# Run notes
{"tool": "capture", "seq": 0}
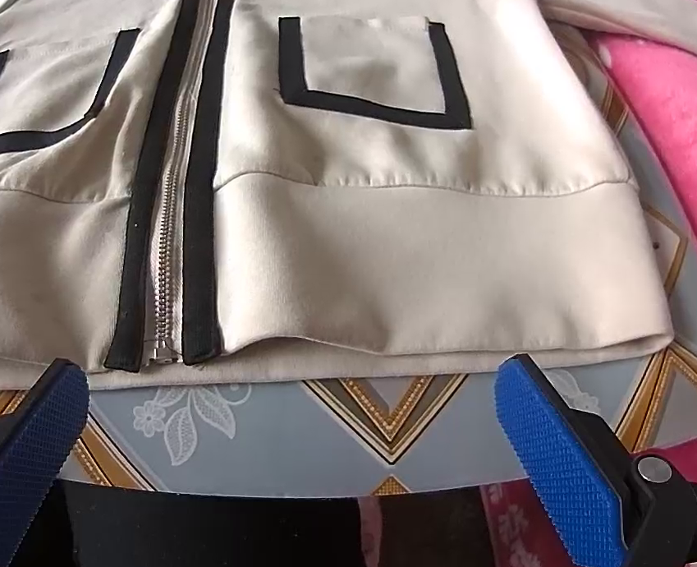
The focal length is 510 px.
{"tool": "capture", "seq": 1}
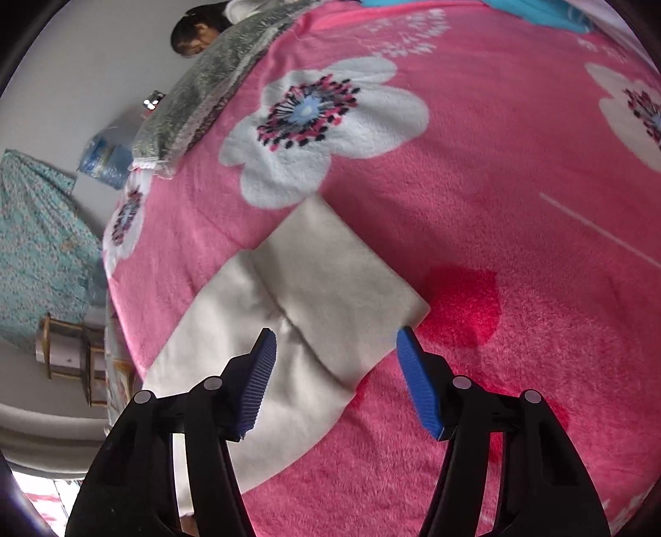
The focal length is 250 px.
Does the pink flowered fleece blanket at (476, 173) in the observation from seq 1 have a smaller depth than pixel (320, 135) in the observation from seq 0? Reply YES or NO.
YES
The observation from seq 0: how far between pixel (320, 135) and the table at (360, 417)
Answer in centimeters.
approx. 12.6 cm
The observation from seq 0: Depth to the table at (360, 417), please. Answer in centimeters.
approx. 16.6 cm
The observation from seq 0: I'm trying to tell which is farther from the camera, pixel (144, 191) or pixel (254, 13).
pixel (254, 13)
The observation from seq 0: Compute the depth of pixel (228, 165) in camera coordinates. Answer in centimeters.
approx. 20.3 cm
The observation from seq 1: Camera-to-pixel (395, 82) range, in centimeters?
approx. 18.0 cm
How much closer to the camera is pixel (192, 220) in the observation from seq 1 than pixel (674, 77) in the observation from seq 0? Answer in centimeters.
6.9 cm
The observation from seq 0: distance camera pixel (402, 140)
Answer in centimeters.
approx. 22.8 cm
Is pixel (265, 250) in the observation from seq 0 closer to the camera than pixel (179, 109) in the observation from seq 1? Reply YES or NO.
YES
